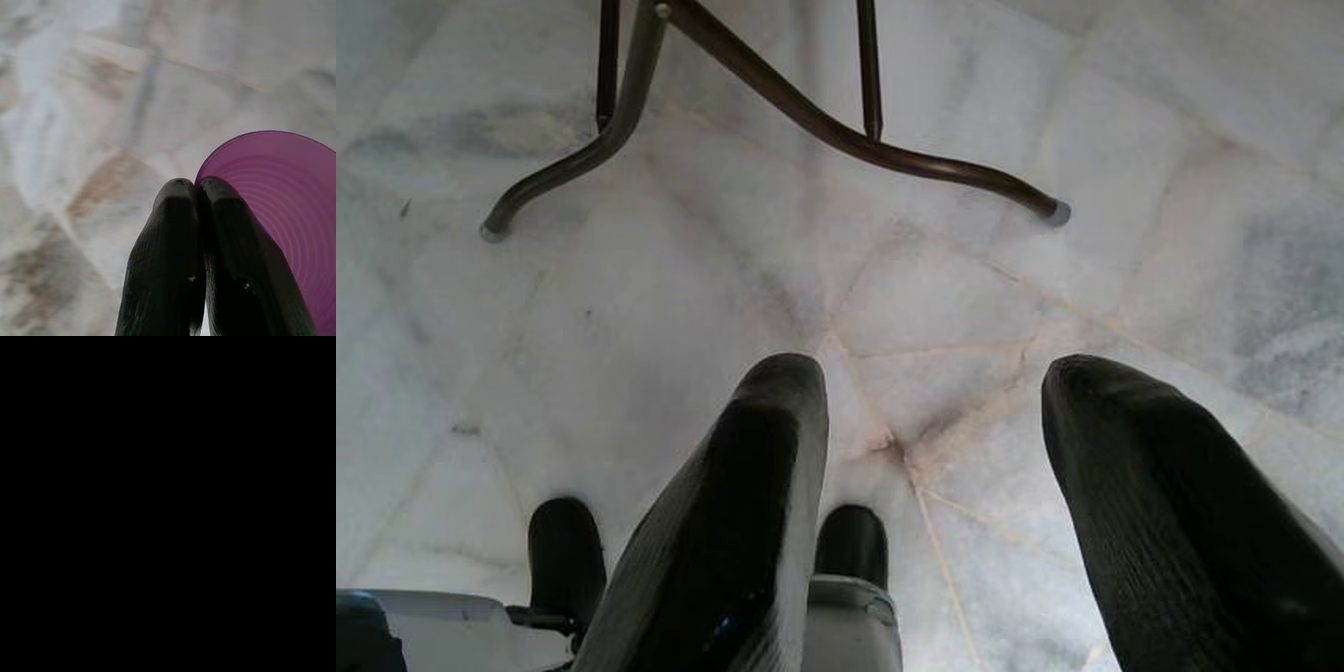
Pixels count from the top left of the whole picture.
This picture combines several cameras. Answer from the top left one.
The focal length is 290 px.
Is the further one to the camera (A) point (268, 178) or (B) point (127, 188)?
(B) point (127, 188)

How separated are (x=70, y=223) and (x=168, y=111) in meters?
0.459

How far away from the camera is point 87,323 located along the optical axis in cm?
79.8

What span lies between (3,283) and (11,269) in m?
0.050

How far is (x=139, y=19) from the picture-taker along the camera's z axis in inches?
39.60

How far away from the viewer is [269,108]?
79.9cm

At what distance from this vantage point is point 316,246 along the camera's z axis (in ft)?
0.410

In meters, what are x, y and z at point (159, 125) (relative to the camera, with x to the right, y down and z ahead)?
(-0.026, -0.130, 0.865)

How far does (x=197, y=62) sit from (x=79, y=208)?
1.915ft

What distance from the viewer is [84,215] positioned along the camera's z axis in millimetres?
878

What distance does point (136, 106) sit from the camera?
912mm

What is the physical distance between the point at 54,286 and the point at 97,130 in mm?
497

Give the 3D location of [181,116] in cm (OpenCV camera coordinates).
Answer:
(4.1, -15.3, 84.8)

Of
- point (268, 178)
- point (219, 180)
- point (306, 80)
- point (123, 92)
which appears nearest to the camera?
point (219, 180)

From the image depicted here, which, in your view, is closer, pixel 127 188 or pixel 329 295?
pixel 329 295

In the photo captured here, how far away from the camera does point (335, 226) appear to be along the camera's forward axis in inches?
4.88

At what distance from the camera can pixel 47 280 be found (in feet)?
2.859

